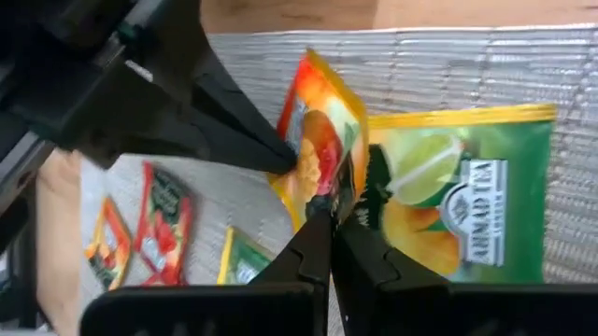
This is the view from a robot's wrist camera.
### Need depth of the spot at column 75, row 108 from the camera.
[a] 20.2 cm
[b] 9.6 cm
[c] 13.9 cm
[b]

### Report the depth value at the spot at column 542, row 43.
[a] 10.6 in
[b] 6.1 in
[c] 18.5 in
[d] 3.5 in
[d]

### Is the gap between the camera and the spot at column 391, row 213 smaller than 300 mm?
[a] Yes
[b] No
[a]

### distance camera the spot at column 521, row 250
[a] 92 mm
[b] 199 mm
[a]

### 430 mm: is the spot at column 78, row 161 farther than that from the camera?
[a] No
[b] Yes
[a]

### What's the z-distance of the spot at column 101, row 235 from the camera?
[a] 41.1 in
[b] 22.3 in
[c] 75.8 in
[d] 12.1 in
[d]

